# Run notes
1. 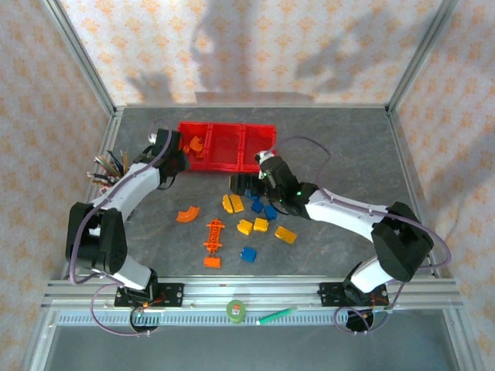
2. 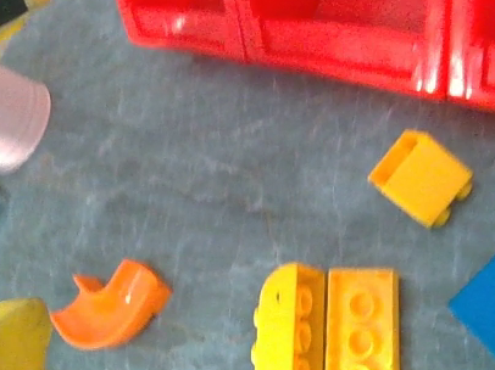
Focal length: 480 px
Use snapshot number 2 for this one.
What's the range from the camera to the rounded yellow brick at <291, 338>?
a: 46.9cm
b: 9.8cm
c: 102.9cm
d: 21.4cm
d
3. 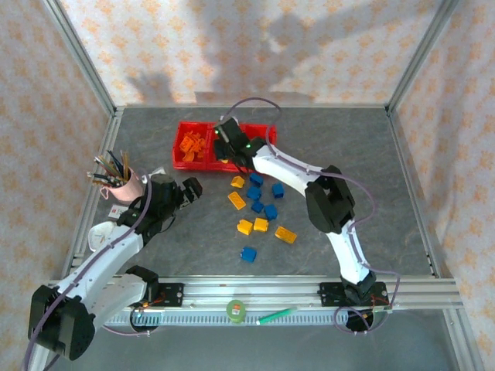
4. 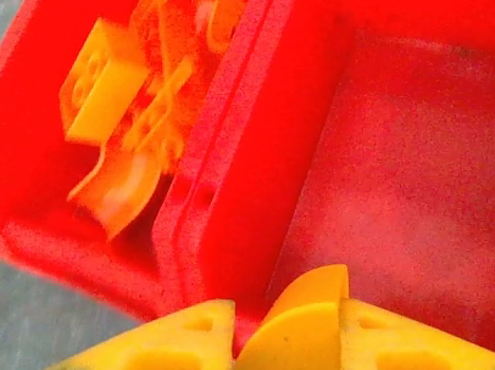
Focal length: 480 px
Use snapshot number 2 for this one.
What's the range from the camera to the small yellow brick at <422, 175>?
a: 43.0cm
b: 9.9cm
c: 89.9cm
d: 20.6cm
d
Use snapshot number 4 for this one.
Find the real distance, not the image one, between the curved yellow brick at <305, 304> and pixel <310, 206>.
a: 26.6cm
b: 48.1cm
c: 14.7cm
c
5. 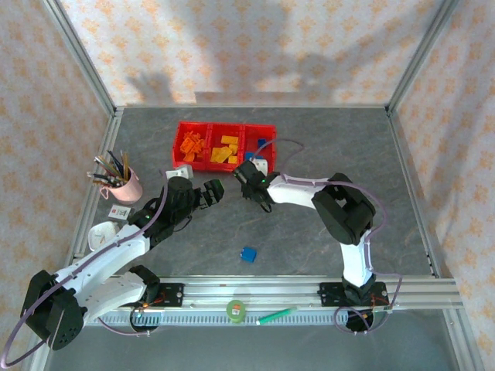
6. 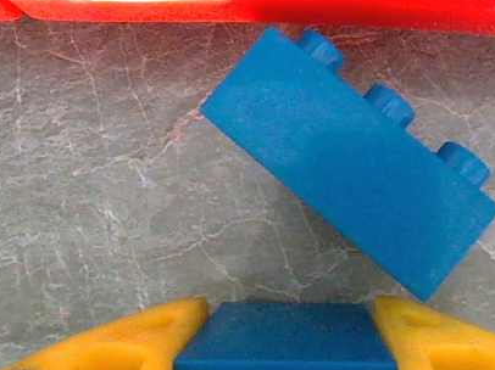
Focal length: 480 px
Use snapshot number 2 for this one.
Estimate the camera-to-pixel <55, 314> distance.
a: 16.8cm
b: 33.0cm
b
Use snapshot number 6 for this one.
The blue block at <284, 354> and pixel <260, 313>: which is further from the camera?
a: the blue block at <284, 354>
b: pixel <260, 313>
b
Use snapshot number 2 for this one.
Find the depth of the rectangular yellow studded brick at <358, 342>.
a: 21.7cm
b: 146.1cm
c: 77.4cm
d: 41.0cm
a
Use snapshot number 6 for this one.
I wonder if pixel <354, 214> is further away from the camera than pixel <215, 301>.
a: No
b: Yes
a
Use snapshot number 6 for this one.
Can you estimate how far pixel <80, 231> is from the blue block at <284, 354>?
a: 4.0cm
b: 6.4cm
b
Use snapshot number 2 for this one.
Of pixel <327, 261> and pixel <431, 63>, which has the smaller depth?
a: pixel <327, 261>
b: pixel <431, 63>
b
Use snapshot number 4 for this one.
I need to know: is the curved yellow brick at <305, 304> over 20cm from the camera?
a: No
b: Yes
a
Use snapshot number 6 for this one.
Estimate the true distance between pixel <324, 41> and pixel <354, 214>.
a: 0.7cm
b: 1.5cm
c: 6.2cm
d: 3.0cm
d
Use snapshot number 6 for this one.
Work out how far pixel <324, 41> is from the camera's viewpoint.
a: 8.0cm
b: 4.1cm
a
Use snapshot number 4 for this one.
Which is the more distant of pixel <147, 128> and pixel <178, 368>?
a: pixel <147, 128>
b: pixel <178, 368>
a
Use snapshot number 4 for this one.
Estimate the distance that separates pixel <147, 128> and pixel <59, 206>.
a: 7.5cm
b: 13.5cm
a
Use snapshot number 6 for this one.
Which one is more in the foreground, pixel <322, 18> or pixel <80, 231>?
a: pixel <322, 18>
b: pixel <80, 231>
a
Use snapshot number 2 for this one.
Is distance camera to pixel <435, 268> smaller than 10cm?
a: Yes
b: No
b
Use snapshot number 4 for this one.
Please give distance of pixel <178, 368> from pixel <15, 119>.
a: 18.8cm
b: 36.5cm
a
